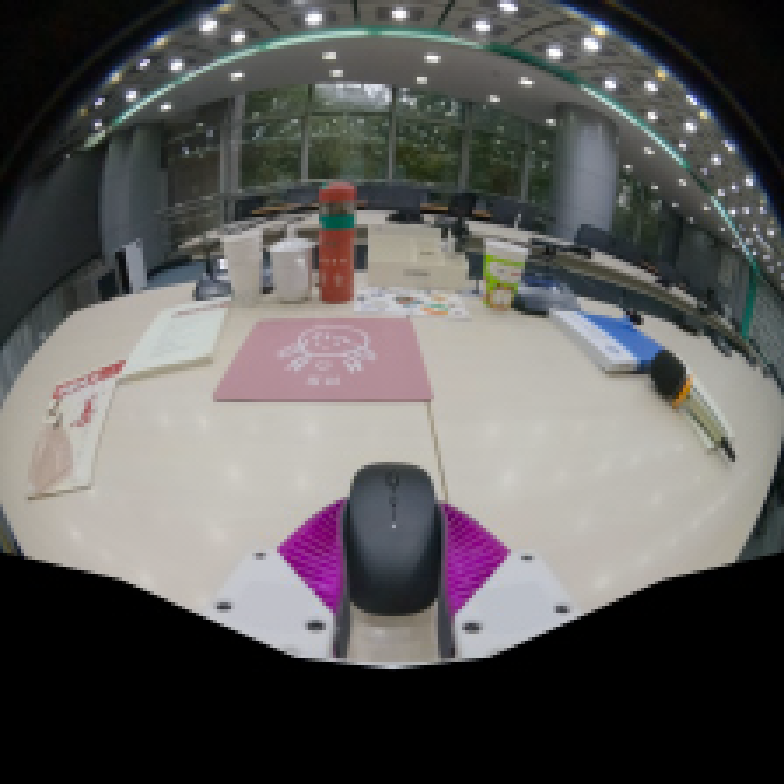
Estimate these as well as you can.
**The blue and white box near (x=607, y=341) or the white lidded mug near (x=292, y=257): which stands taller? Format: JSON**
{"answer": "white lidded mug"}

